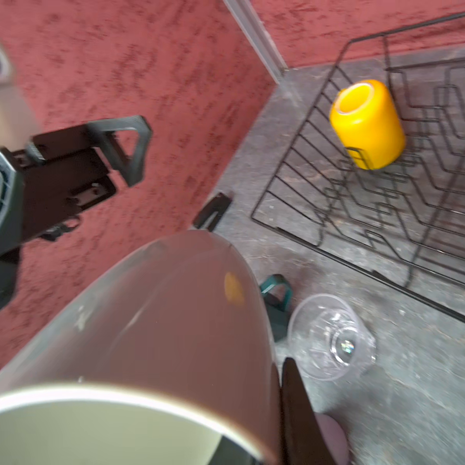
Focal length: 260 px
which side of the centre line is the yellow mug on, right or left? right
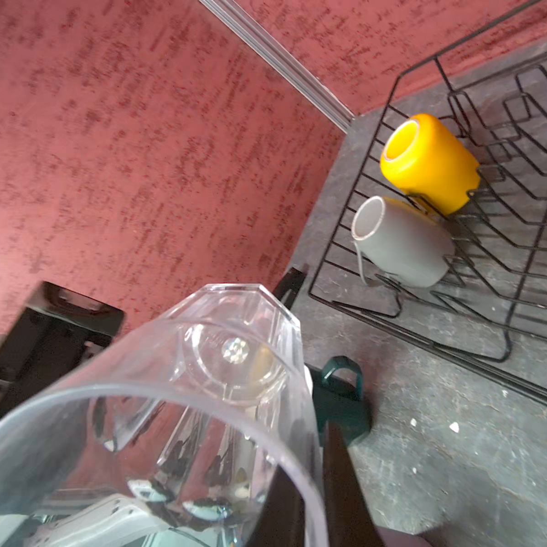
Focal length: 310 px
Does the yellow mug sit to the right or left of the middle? right
